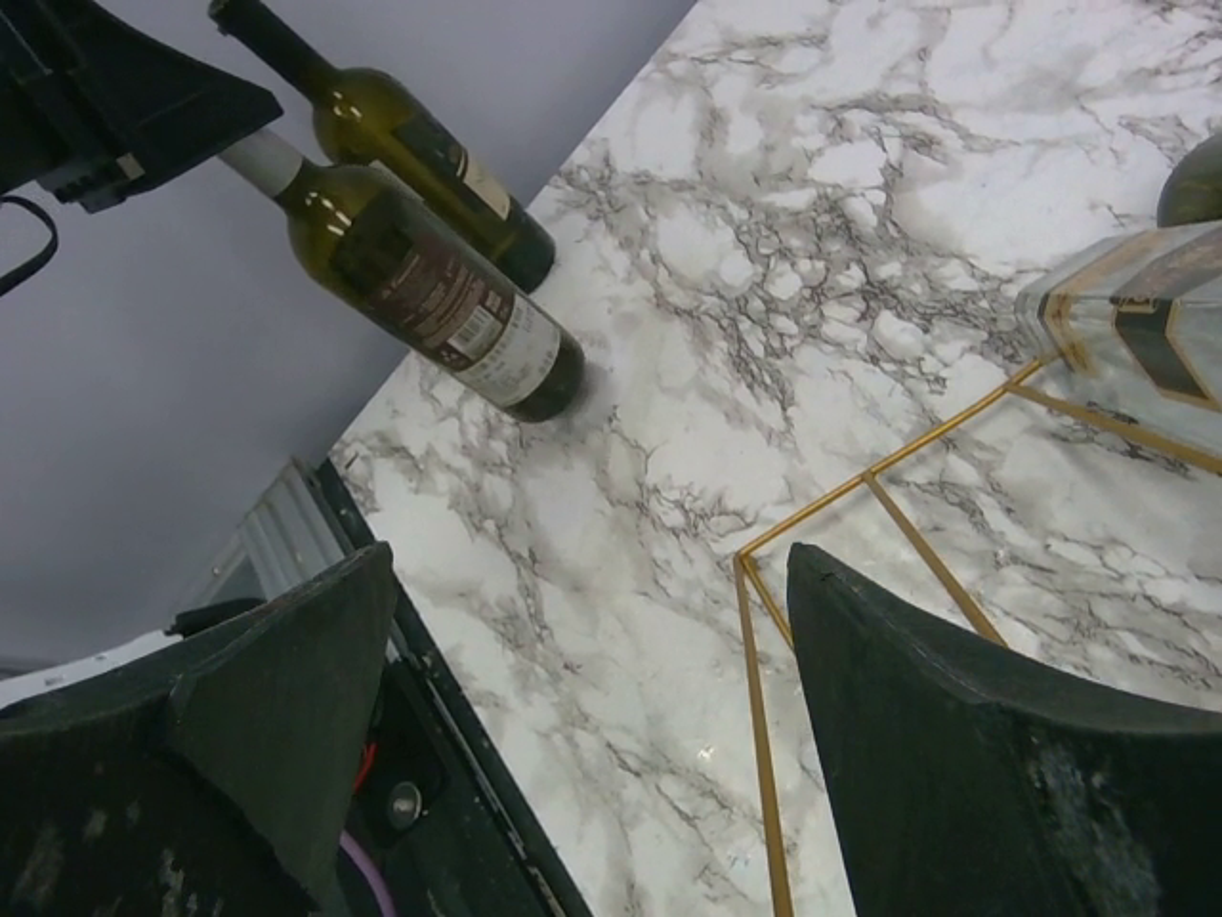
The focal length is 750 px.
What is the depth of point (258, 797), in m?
0.09
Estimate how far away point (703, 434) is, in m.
0.50
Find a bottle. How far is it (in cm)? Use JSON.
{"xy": [367, 239], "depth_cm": 41.8}
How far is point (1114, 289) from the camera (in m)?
0.28
